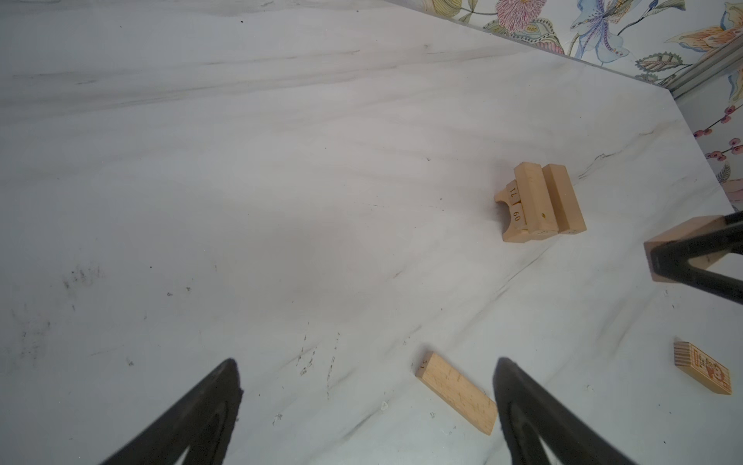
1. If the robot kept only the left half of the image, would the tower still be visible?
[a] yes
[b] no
[b]
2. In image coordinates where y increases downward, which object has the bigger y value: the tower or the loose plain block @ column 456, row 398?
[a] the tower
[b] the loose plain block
[b]
